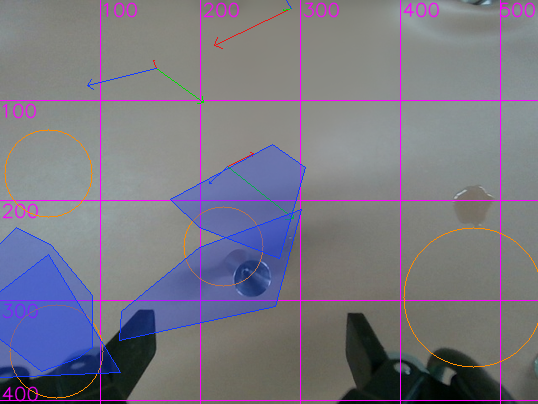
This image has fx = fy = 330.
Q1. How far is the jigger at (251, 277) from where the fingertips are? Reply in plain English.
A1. My estimate: 25.0 cm.

